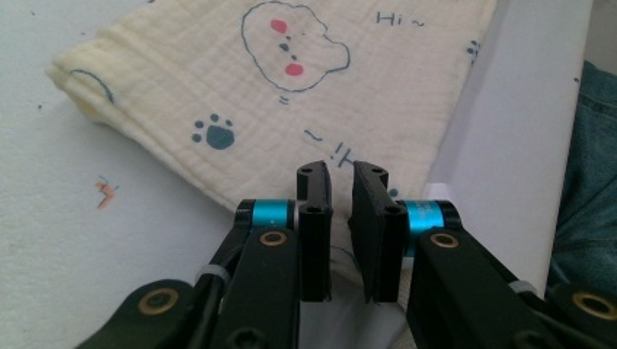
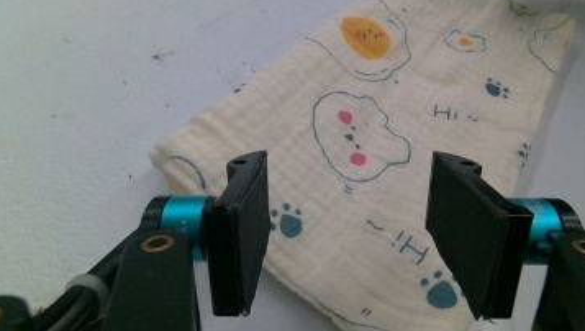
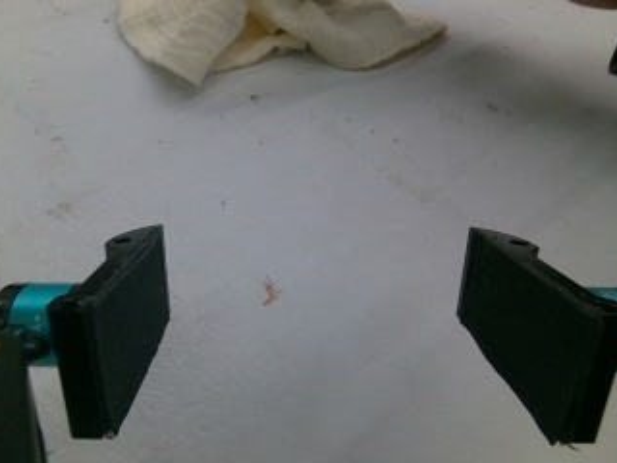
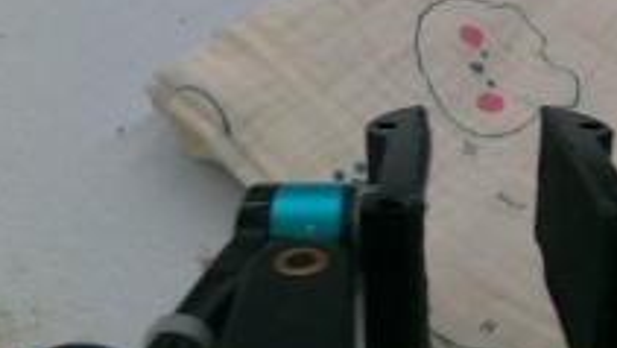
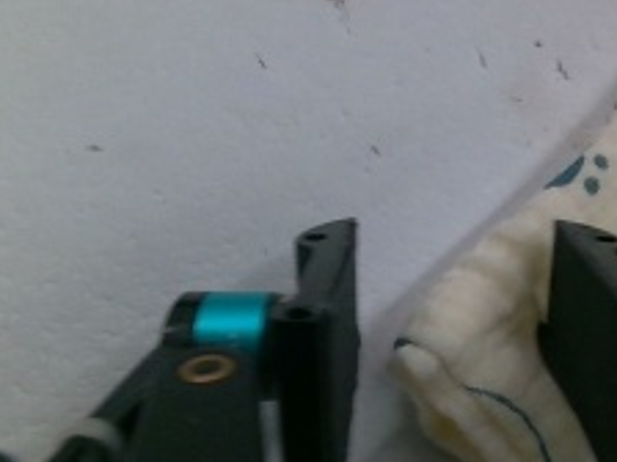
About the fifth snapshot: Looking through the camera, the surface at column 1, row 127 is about 12.2 cm away.
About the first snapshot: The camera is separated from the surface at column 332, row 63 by 14.8 cm.
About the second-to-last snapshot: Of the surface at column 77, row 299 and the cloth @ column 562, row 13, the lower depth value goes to the surface at column 77, row 299.
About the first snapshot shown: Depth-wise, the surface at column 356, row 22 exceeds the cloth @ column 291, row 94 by 2.7 cm.
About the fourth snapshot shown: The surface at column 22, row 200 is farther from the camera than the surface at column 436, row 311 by 3.1 cm.
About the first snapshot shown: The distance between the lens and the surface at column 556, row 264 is 23.2 cm.
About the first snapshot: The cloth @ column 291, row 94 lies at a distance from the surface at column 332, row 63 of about 2.8 cm.
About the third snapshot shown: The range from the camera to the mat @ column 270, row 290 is 16.7 cm.
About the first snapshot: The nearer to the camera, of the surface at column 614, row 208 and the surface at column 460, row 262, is the surface at column 460, row 262.
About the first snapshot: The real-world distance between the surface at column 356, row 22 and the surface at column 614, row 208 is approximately 24.1 cm.
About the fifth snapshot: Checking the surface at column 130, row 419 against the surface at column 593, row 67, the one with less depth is the surface at column 130, row 419.
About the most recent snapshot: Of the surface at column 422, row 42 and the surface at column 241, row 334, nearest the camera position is the surface at column 241, row 334.
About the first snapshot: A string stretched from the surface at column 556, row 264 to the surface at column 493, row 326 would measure 24.5 cm.
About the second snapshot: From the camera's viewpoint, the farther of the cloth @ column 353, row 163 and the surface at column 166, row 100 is the surface at column 166, row 100.
